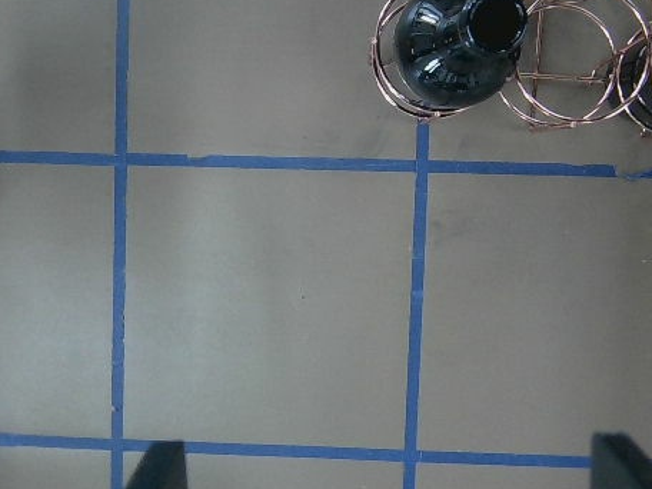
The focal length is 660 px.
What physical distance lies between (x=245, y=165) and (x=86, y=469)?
289 millimetres

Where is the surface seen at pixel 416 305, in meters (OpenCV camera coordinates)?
(0.074, 0.049, 0.539)

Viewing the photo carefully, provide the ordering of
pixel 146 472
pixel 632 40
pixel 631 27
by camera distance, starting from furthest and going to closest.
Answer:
pixel 631 27 → pixel 632 40 → pixel 146 472

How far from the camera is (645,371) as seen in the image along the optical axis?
1.756 feet

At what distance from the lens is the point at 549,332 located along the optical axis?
535 mm

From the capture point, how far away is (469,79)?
35.2 cm

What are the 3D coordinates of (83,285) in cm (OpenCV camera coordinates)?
(-19.9, 3.3, 55.2)

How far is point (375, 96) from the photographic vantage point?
51.9 cm

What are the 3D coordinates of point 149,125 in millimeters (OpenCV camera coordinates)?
(-143, -97, 532)

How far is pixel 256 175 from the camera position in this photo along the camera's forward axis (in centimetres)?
53.2

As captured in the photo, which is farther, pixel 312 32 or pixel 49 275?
pixel 49 275

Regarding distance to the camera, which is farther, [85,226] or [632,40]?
[85,226]

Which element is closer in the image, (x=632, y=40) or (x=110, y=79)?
(x=632, y=40)

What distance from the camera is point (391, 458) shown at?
1.821 ft

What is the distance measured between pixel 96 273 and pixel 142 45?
19.0cm

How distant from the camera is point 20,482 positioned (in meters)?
0.576

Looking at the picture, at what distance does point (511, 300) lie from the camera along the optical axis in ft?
1.751

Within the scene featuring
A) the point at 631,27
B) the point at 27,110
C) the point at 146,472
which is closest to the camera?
the point at 146,472

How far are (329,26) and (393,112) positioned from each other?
0.085m

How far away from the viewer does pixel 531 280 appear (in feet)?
1.742

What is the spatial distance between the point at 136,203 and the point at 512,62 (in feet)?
1.059

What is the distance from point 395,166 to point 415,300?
110 millimetres

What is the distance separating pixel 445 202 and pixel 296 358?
17.6 cm
